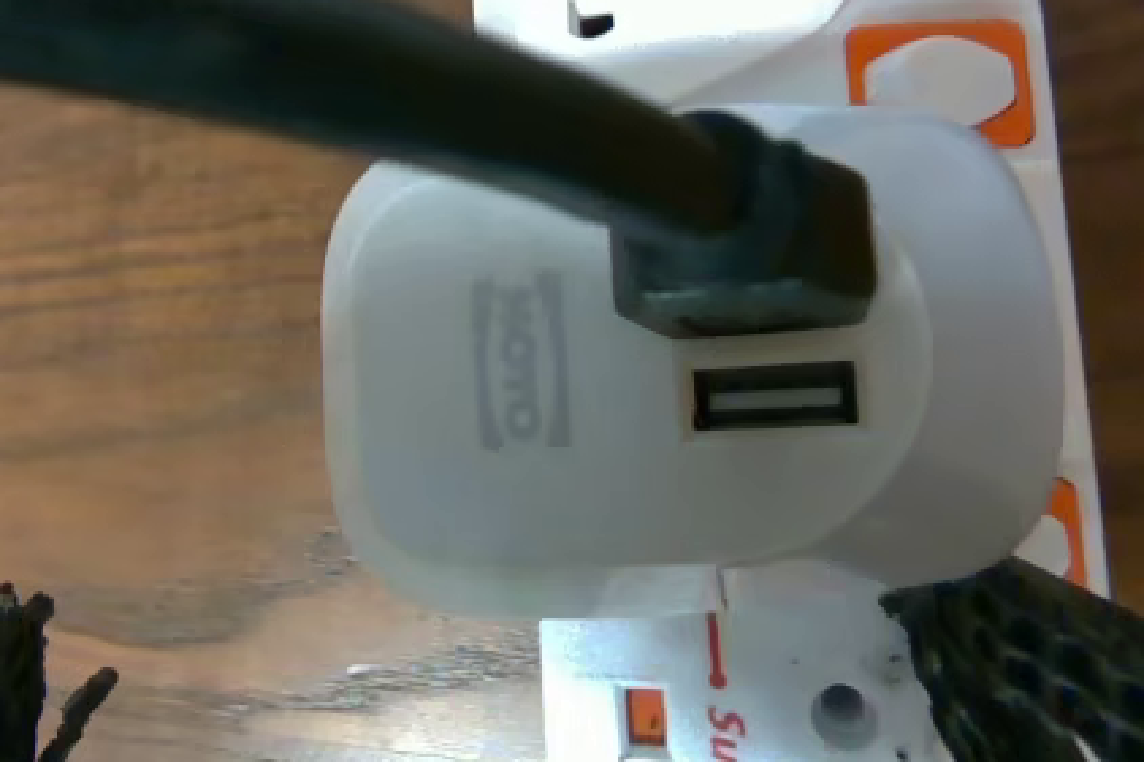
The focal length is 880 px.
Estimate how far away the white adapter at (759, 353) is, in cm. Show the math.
True span ≈ 6.4 cm
Opposite edges: (327, 406), (1054, 318)
Apparent span = √((1054 − 327)² + (406 − 318)²) = 732 px
Depth = focal length × true span ÷ apparent span = 880 × 6.4 ÷ 732 = 7.7 cm
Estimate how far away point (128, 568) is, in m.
0.164
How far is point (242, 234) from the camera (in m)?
0.159
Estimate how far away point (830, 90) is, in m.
0.105
